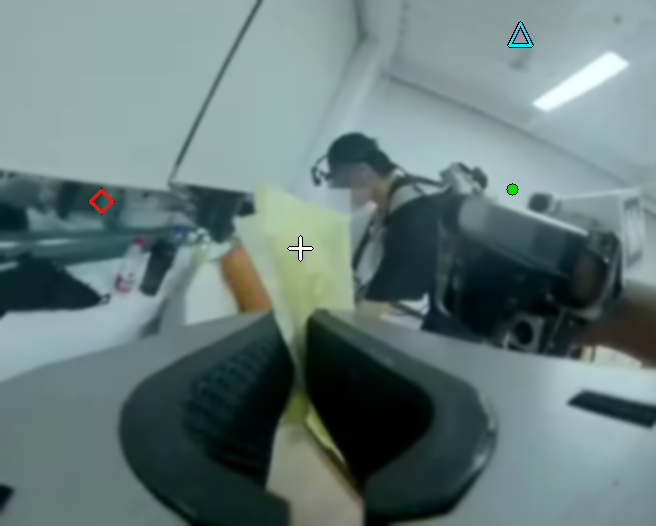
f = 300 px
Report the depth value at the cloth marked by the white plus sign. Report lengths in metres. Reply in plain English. Depth: 0.12 metres.
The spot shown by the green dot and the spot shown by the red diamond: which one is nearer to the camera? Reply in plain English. The spot shown by the red diamond is nearer.
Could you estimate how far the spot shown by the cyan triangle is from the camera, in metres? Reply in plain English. Its depth is about 1.88 metres.
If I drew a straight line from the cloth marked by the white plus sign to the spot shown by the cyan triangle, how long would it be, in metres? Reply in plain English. Best guess: 3.07 metres.
